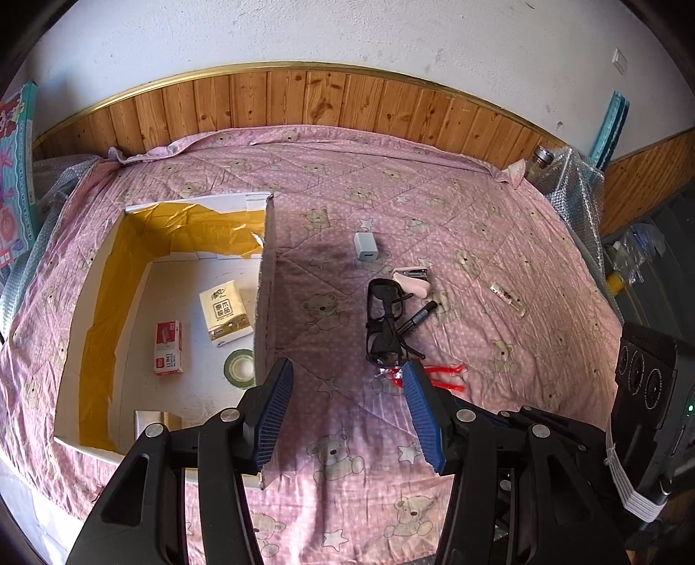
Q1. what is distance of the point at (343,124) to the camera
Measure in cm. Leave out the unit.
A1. 58.1

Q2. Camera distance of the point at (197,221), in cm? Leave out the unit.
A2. 31.2

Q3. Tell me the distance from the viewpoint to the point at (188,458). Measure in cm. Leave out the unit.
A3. 6.2

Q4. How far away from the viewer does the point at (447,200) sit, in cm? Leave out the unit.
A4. 56.1

